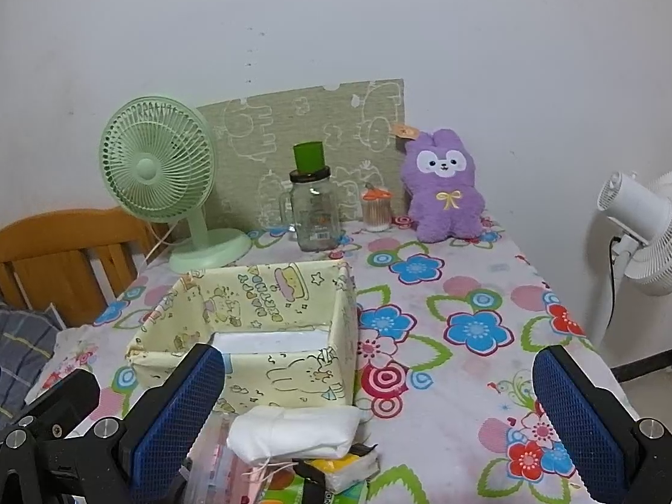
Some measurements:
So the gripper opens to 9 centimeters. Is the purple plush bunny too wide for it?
Yes

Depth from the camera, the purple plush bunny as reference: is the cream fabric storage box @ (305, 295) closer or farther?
closer

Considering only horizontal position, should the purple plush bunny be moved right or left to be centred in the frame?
left

